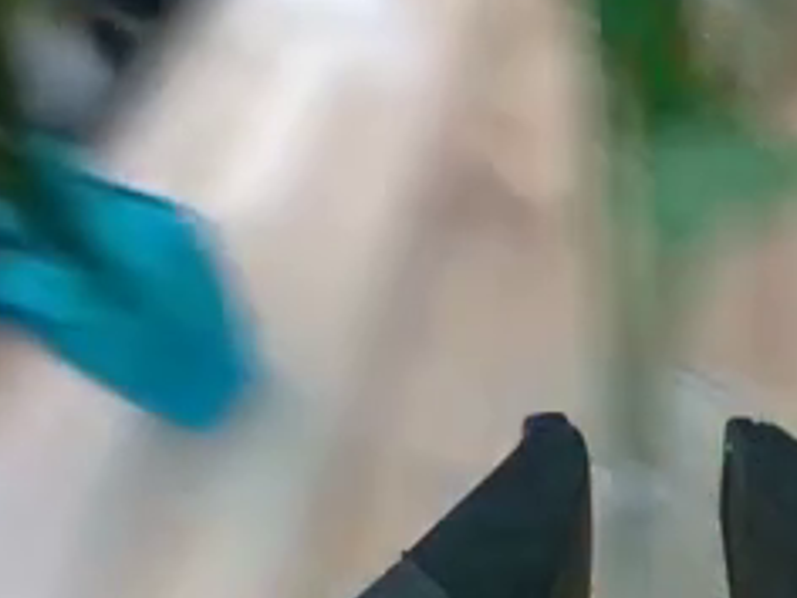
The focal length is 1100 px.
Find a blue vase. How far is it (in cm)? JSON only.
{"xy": [99, 278], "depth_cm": 41.3}
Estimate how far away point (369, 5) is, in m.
0.670
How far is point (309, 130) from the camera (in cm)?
59.8
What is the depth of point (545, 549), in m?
0.076
